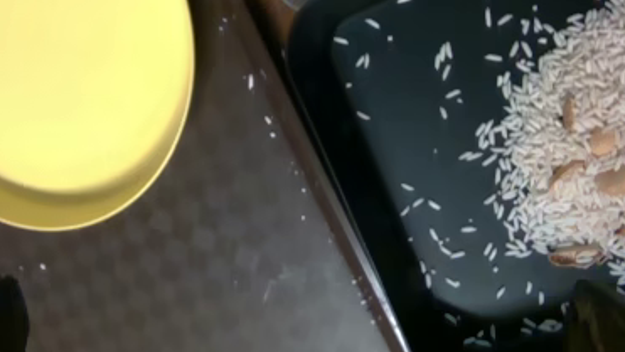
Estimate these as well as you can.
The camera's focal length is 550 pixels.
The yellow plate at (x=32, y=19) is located 0.248 metres from the end effector's fingertips.
